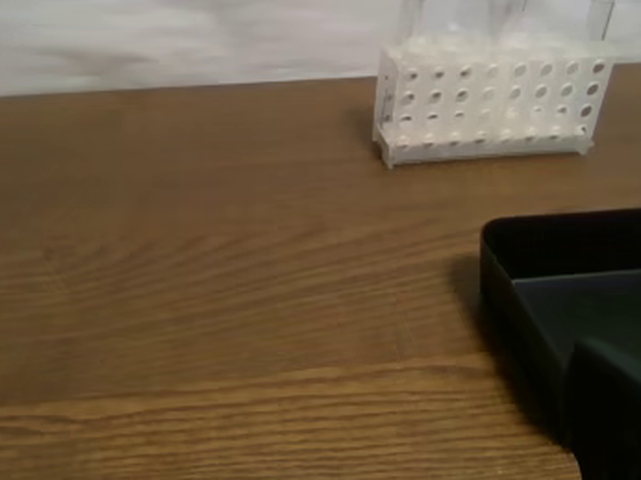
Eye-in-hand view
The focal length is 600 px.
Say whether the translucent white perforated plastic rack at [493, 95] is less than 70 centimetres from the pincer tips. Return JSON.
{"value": true}
